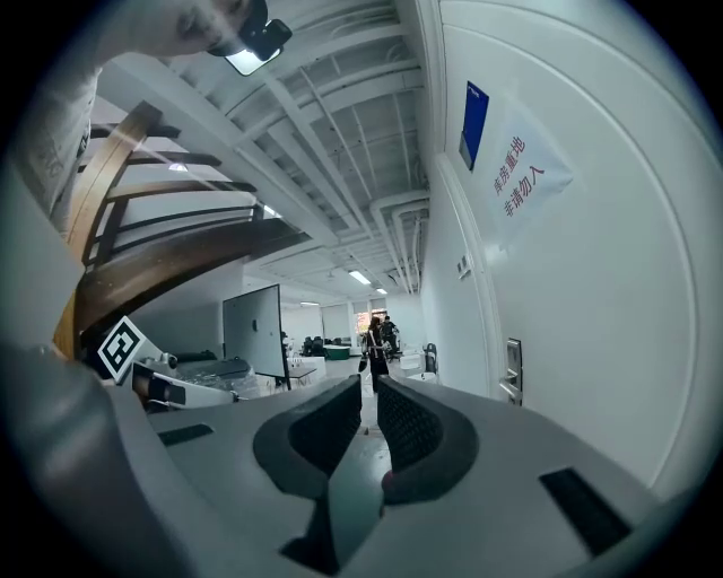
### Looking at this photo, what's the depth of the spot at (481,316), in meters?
~0.62 meters.

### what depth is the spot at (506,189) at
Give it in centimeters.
~33 centimeters.

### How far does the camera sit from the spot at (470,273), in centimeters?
~76 centimeters.

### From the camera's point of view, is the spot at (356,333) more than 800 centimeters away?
No.

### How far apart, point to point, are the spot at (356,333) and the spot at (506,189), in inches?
~172 inches.

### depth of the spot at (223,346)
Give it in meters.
~1.85 meters.

